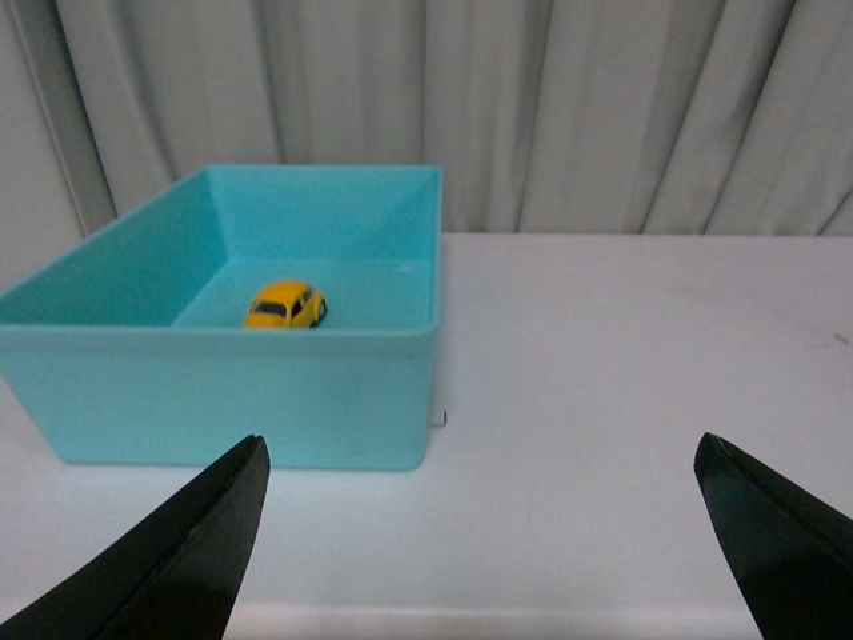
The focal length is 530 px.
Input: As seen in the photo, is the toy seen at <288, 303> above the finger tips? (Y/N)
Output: Y
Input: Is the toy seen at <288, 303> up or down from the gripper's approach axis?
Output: down
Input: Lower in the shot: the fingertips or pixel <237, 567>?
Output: pixel <237, 567>
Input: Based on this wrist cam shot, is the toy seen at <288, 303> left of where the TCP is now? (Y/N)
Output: Y
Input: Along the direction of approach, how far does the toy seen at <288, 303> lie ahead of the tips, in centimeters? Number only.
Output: 29.0
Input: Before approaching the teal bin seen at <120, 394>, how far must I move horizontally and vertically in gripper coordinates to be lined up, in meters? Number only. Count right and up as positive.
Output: [-0.174, -0.105]
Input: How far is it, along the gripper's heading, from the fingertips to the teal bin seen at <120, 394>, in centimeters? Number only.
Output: 15.3
